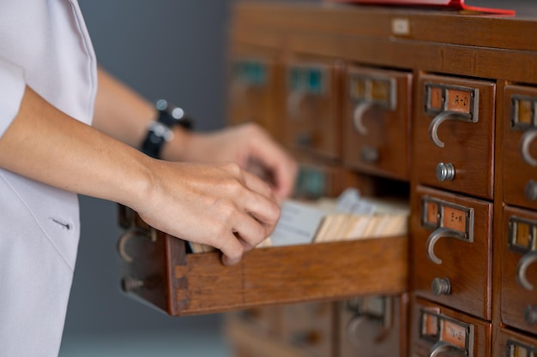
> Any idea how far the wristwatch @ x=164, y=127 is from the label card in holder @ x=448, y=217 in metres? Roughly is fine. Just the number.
0.5
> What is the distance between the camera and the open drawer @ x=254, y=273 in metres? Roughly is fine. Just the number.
1.6
